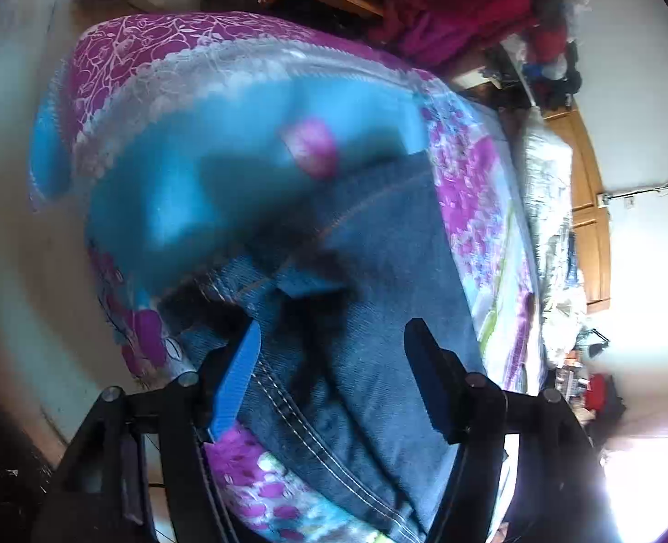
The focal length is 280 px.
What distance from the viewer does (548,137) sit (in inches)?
37.74

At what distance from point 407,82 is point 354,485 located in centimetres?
34.9

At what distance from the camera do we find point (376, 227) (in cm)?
14.9

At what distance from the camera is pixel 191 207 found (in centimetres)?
9.3

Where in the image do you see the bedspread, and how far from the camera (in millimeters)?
(241, 126), 101 millimeters

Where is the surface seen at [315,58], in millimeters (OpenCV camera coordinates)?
(-11, -128, 134)

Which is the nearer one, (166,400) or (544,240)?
(166,400)

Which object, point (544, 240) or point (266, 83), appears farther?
point (544, 240)

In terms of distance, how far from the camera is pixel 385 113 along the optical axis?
187 millimetres

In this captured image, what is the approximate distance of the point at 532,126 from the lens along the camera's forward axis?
97.5 cm

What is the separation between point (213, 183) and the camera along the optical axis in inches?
3.79

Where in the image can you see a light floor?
[13, 240]

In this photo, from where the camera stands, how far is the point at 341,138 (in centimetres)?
14.0

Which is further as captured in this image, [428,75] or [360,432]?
[428,75]

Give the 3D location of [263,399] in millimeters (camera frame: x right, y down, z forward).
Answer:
(-29, 53, 106)

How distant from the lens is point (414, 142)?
8.68 inches

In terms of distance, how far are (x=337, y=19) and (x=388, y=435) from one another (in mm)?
731

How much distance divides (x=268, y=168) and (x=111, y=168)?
0.070 metres

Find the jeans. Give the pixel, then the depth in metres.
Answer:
(391, 263), 0.157 metres
